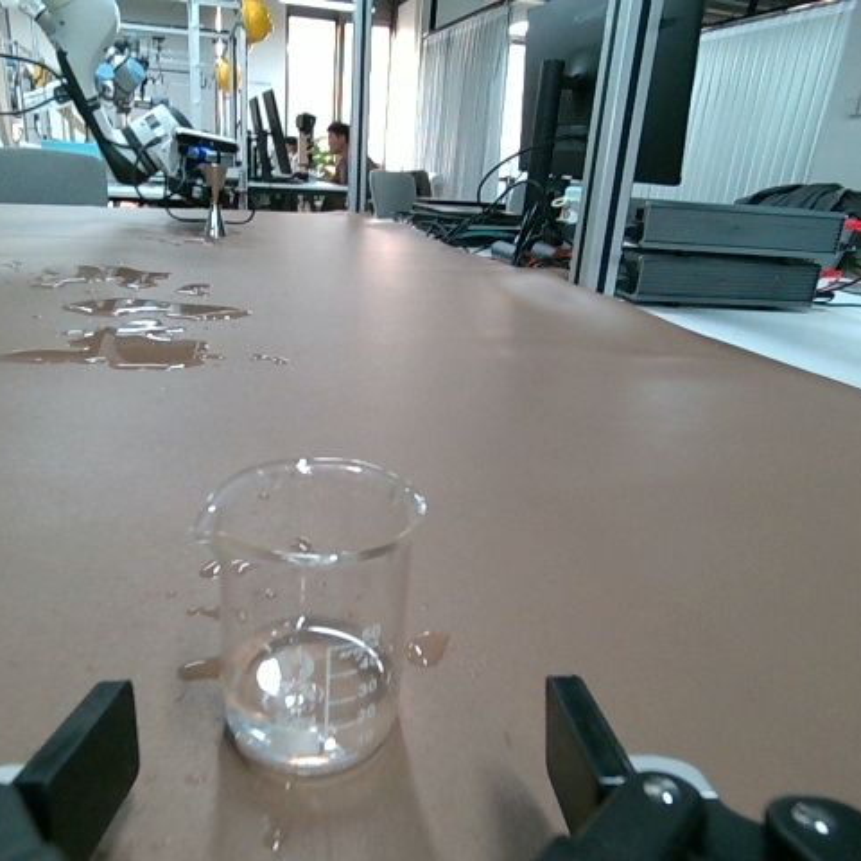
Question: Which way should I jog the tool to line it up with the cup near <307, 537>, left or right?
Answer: Left

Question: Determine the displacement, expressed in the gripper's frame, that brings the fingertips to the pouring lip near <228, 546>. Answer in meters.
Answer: Left by 0.030 meters, up by 0.029 meters and forward by 0.019 meters

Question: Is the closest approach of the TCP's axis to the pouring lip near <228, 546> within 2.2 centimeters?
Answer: No

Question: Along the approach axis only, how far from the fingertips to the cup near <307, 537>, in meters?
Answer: About 0.050 meters

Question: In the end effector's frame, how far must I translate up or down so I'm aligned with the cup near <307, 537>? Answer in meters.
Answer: Up by 0.023 meters

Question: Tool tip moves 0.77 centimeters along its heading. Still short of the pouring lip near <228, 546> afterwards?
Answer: Yes

